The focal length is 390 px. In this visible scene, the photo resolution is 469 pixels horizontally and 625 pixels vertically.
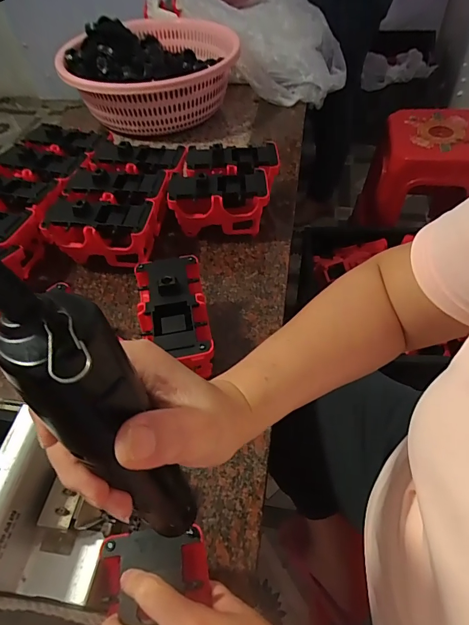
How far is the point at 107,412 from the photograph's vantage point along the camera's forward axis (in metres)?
0.146

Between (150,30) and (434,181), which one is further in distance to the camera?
(434,181)

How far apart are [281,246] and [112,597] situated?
0.505 meters

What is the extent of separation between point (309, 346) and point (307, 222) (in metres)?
1.483

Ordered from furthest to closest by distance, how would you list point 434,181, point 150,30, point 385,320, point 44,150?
point 434,181
point 150,30
point 44,150
point 385,320

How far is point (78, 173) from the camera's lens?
0.659m

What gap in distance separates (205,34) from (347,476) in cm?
101.1

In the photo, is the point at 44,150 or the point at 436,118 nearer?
the point at 44,150

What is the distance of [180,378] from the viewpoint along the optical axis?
0.646 ft

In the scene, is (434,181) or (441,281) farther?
(434,181)

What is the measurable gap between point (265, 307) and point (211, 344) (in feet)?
0.532

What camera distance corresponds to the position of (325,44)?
1019 mm

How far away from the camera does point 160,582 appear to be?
0.264 m

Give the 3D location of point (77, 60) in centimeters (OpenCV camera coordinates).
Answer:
(-33.7, -54.3, 84.5)

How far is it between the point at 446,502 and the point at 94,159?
0.677 meters

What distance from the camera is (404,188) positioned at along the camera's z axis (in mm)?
1173

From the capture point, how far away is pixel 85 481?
0.579ft

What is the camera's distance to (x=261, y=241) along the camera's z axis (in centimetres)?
66.4

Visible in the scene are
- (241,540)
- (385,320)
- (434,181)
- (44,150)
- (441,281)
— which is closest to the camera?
(441,281)

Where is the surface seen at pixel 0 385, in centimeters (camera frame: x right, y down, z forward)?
(-29.9, 9.3, 50.0)

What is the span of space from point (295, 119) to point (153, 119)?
0.332 meters

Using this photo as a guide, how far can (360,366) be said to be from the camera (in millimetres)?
320

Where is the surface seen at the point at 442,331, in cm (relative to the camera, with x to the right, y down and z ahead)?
(16.9, 1.5, 31.8)
